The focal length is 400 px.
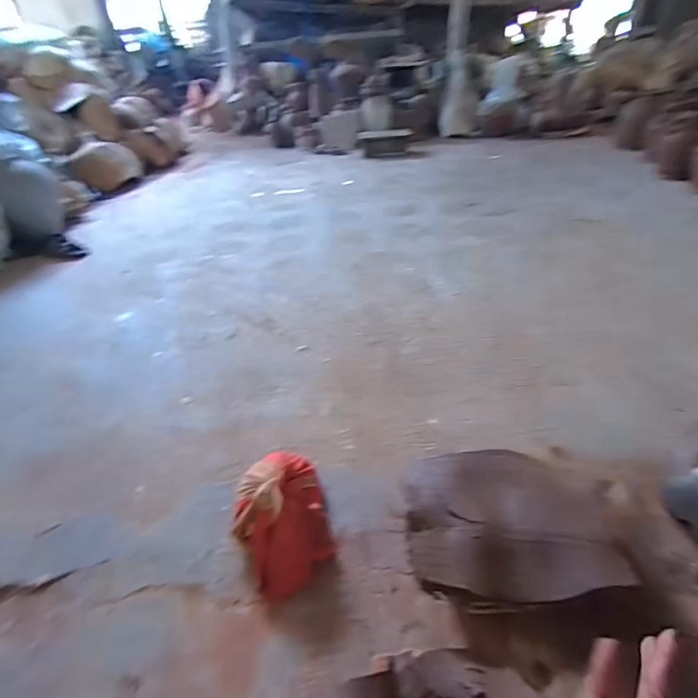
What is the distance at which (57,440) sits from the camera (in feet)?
2.977

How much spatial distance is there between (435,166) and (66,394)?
7.229 ft

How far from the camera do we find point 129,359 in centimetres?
110.8

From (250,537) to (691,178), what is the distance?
98.17 inches

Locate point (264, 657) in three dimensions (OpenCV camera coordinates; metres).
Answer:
(-0.124, 0.452, 0.587)

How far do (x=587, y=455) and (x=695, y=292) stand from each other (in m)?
0.757

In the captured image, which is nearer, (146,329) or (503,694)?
(503,694)

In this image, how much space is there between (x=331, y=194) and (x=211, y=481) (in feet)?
5.737

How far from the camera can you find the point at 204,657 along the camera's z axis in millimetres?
594

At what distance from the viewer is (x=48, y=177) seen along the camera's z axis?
6.072 feet

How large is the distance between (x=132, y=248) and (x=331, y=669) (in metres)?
1.716

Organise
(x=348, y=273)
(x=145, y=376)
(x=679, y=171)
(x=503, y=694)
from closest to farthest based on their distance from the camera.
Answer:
(x=503, y=694) < (x=145, y=376) < (x=348, y=273) < (x=679, y=171)

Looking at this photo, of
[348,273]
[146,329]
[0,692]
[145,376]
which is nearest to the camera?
[0,692]

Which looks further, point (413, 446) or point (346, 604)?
point (413, 446)

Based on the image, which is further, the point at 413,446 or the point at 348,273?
the point at 348,273

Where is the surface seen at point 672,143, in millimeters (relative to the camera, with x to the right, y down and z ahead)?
(1615, -1025, 2002)

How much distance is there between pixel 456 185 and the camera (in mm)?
2137

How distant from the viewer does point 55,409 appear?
37.90 inches

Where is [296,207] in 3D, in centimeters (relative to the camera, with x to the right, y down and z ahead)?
(-27.0, -72.9, 206.7)

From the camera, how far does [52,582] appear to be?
70.2 cm

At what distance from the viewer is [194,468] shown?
86.2cm

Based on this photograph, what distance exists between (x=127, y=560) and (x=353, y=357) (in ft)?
2.195

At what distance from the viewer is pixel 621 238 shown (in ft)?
4.885
